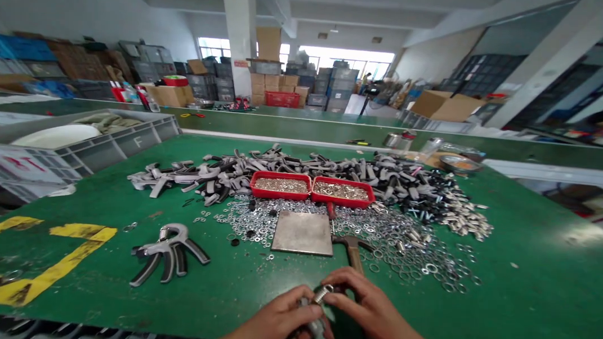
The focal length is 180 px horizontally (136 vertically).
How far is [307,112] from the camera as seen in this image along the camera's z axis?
413.7cm

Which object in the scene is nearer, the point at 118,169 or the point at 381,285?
the point at 381,285

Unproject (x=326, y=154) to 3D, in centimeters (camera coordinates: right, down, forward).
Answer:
(14.2, -11.5, 102.4)

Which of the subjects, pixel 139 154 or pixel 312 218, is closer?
pixel 312 218

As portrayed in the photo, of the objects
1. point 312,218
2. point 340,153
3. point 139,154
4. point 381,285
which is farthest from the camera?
point 340,153

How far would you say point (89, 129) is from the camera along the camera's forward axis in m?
0.70

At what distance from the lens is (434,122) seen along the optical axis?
164.8 cm

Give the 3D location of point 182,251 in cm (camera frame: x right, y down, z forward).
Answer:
(-27.0, 25.0, 37.2)

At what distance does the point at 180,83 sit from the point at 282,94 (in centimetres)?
236.5

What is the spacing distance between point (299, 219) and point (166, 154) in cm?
76.2

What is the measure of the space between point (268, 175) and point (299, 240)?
31.5 centimetres

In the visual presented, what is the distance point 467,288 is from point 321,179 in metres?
0.50

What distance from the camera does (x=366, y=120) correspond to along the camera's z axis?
8.495 feet

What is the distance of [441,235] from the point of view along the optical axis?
1.727 ft

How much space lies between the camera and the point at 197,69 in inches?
151.37

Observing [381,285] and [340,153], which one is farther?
[340,153]

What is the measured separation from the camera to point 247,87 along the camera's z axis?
3.87 metres

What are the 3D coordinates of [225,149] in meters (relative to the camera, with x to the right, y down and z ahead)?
(-0.390, -0.132, 0.889)

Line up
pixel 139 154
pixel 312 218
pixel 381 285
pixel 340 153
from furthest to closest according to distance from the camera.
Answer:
pixel 340 153
pixel 139 154
pixel 312 218
pixel 381 285

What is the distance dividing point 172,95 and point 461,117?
2532mm

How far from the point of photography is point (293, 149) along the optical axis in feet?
3.36

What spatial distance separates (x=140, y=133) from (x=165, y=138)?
0.532ft

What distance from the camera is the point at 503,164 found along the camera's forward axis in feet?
3.61
